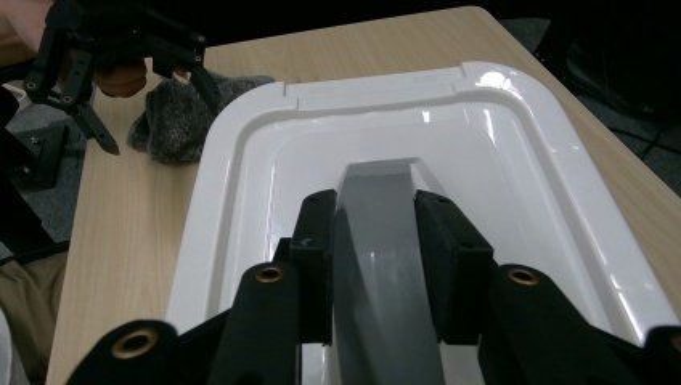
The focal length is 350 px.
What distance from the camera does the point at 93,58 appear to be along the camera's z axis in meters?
0.279

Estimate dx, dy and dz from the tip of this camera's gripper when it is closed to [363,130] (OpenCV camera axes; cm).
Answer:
(0.3, -3.8, 6.6)

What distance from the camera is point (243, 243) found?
15.1 cm

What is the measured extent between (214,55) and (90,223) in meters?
0.287

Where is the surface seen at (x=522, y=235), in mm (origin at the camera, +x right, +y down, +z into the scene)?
(75, 18, 144)

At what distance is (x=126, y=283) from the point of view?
310mm

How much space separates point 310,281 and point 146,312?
285mm

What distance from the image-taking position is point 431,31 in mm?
541

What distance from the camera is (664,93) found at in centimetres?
129.9

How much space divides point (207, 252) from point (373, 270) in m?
0.074

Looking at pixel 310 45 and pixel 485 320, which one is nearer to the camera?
pixel 485 320

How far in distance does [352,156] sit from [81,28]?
25.9cm

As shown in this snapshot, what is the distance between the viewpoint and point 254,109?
0.583ft

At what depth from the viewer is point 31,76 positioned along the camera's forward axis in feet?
0.841

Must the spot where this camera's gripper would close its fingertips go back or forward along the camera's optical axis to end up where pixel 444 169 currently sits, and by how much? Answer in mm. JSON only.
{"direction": "forward", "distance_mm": 54}

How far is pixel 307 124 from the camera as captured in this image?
0.181 m

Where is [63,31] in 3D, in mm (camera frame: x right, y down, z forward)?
(-217, -126, 271)

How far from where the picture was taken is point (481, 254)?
0.229 feet

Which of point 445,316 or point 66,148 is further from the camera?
point 66,148

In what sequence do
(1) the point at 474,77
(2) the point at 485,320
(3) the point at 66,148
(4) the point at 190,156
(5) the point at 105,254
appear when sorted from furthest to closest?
(3) the point at 66,148 → (4) the point at 190,156 → (5) the point at 105,254 → (1) the point at 474,77 → (2) the point at 485,320

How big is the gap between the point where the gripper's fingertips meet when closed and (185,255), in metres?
0.072

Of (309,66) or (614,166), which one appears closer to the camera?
(614,166)

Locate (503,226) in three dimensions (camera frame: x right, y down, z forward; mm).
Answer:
(69, 15, 148)

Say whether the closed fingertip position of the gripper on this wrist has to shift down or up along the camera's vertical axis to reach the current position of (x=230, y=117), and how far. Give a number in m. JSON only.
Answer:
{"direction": "up", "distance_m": 0.045}

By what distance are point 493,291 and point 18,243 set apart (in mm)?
709

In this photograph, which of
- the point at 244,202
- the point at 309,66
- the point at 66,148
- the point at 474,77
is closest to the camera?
the point at 244,202
